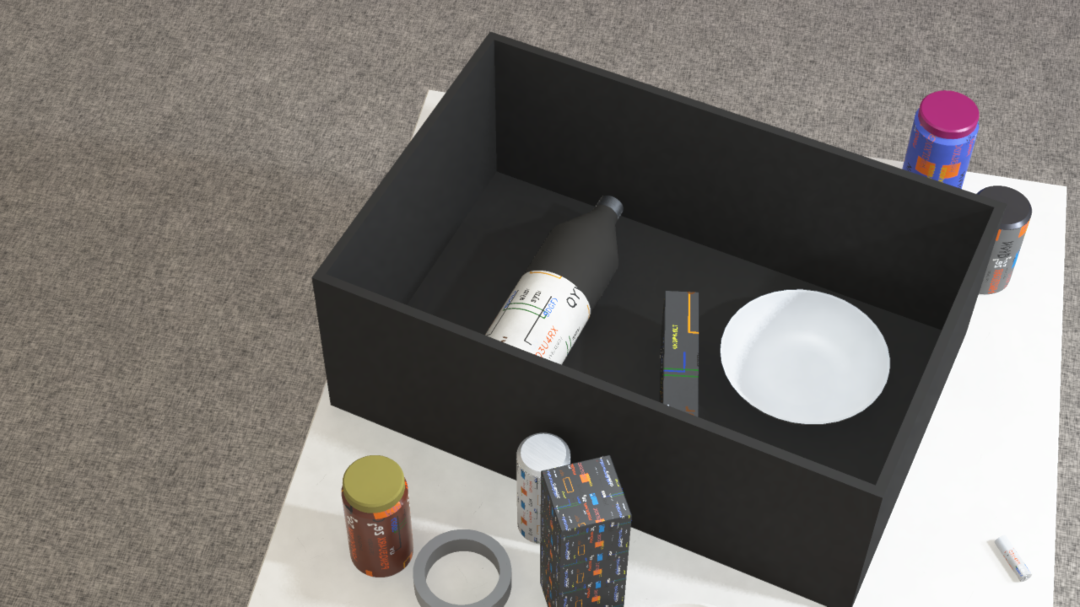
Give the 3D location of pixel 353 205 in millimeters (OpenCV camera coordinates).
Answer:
(-317, -167, 3041)

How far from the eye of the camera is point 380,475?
1.748m

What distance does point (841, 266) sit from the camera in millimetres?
2032

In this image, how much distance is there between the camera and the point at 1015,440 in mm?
1945

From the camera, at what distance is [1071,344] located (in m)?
2.863

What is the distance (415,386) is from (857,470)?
0.480m

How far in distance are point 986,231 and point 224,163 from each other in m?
1.619

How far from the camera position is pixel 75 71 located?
3.240 m

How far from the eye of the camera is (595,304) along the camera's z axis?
2.002m

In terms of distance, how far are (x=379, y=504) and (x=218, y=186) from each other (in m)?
1.449

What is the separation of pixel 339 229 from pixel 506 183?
34.85 inches

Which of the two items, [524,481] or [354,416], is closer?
[524,481]

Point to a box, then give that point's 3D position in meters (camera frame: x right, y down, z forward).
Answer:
[584,535], at (0.041, 0.213, 1.645)

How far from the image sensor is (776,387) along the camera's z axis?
197.9cm

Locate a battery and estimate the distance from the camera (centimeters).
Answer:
[1013,558], 183.7 centimeters

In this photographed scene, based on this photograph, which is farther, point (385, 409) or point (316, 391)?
point (316, 391)

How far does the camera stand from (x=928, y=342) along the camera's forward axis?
6.639 feet

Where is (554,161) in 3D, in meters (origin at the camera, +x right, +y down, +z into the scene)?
(0.017, -0.168, 2.122)

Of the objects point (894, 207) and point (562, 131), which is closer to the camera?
point (894, 207)
